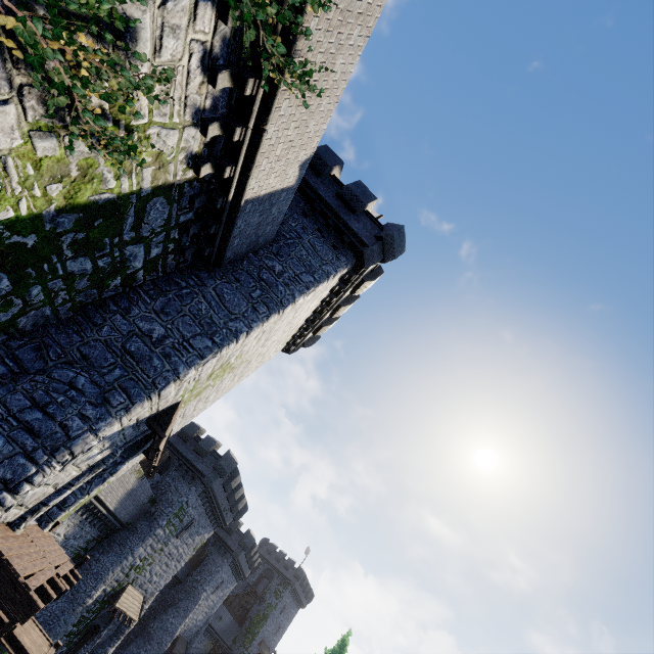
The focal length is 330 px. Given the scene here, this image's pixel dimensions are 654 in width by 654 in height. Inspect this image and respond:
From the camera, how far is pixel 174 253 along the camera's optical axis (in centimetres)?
966

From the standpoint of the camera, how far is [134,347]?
8.84 m

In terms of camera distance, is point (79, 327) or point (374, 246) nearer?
point (79, 327)

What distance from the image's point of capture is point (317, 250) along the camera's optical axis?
14.0 meters

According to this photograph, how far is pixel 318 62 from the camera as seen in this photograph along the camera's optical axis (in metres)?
6.95

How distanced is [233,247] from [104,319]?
170 inches

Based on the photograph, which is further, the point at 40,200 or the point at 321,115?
the point at 321,115

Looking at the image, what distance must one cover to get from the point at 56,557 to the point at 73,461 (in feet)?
17.2

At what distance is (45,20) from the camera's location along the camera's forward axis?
361cm

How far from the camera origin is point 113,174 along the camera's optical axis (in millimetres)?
6176

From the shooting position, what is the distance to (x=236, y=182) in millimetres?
8430

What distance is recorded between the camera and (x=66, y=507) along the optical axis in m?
11.5

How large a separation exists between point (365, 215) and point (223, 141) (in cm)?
960

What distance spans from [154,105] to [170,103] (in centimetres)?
29

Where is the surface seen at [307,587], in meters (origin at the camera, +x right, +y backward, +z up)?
(-3.95, -64.88, -51.60)

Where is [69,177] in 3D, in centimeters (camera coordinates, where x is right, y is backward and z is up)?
(-442, -562, 257)

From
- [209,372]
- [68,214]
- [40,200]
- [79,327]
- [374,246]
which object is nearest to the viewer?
[40,200]

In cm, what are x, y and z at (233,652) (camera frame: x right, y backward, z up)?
(-1567, -5481, -5456)

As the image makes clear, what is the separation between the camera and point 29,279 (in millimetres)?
6691

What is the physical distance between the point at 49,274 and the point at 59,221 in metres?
1.48

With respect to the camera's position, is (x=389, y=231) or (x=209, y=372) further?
(x=389, y=231)

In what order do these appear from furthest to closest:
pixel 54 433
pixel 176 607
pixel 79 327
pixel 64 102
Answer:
pixel 176 607 > pixel 79 327 > pixel 54 433 > pixel 64 102

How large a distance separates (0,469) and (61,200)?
535 centimetres
